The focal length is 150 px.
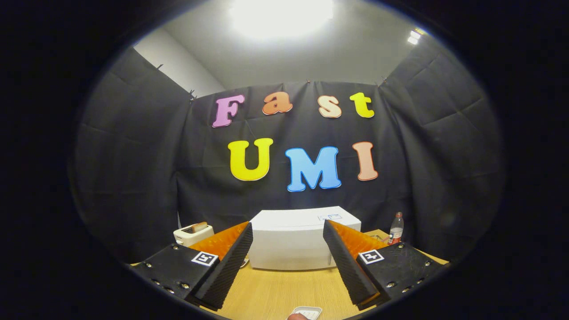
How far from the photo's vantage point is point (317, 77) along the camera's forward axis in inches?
74.20

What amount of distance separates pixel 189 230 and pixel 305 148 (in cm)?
85.2

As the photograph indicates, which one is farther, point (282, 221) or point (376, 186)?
point (376, 186)

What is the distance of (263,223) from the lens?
0.481 metres

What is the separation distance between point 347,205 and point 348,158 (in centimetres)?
34.6

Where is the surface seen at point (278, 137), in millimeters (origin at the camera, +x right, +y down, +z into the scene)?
(-61, -215, 957)

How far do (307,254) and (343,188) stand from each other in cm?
56.6

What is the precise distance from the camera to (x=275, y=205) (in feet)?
2.814

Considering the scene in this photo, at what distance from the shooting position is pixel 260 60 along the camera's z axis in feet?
5.101

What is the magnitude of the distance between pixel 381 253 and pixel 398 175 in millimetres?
1019

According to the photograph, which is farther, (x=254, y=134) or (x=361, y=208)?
(x=254, y=134)

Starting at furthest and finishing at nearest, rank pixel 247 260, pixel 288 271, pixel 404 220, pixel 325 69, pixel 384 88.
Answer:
pixel 325 69 > pixel 384 88 > pixel 404 220 > pixel 247 260 > pixel 288 271

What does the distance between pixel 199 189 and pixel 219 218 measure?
10.38 inches

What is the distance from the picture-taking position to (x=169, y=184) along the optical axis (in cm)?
76.5

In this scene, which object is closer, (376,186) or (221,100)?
(376,186)

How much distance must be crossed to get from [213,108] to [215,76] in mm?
1478

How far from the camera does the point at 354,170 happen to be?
87.7 cm

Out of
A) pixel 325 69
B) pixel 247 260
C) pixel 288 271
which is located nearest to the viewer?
pixel 288 271

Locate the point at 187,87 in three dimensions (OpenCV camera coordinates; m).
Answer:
(-1.247, -1.111, 1.208)

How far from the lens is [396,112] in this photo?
33.18 inches

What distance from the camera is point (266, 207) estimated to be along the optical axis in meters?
0.854

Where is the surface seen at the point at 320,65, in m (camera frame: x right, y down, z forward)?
(0.489, -1.720, 1.639)

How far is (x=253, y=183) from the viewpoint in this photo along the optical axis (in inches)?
35.05
